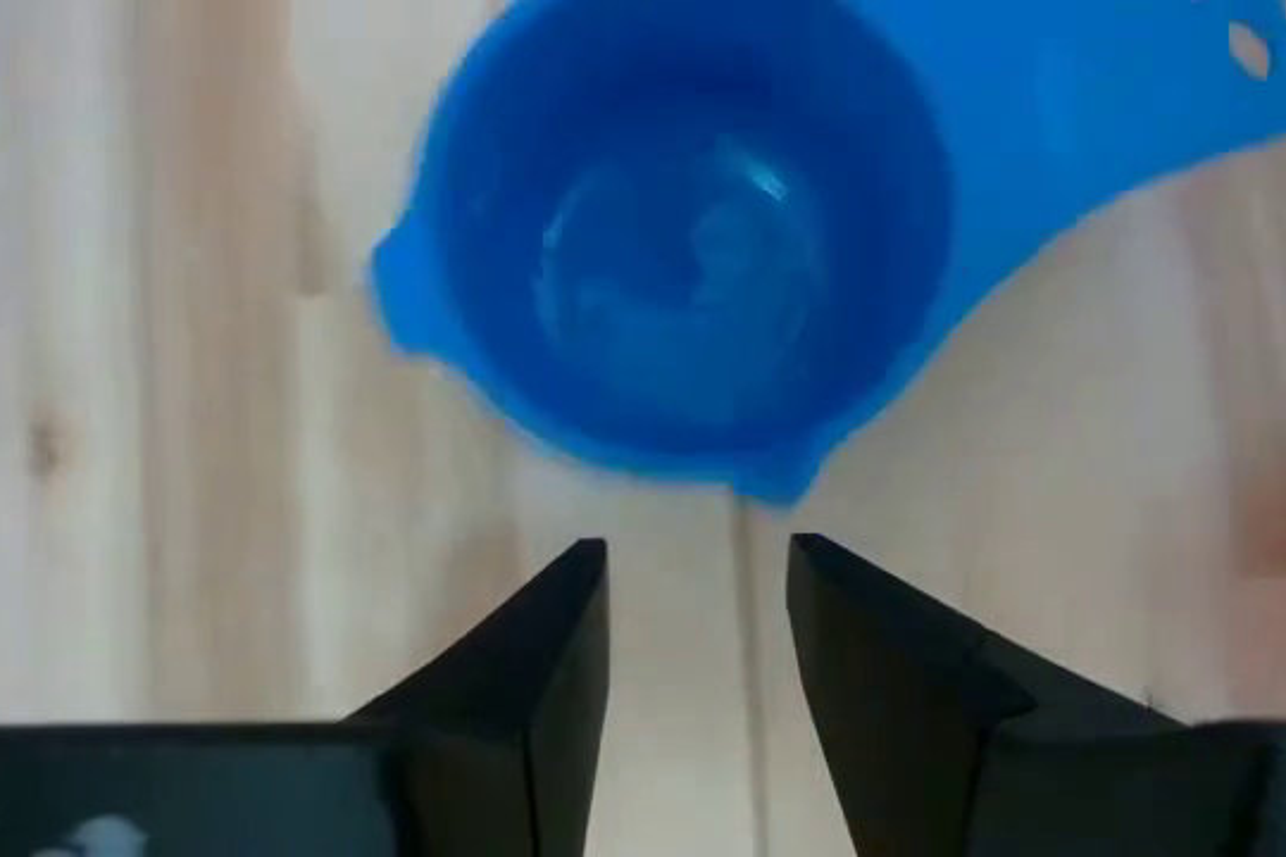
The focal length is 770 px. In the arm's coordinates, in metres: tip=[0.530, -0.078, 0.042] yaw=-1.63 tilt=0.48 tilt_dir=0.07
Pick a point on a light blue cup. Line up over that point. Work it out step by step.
Light blue cup: at (744, 182)
Where the gripper would land: (694, 560)
Error right in the picture ~ 0.012 m
Error up in the picture ~ 0.076 m
Picture right, in the arm's axes = (cos(yaw), sin(yaw)) = (cos(-1.63), sin(-1.63)) = (-0.059, -0.998)
Picture up, in the arm's axes = (-sin(yaw), cos(yaw)) = (0.998, -0.059)
Move = error right * picture right + error up * picture up = 0.012 * (-0.059, -0.998) + 0.076 * (0.998, -0.059) = (0.075, -0.016) m
New position = tip + move = (0.530, -0.078) + (0.075, -0.016) = (0.605, -0.094) m
Distance to move = sqrt(0.075**2 + (-0.016)**2) = 0.077 m
Lined up before moving (within 0.02 m)? 0.077 >= 0.02, so no
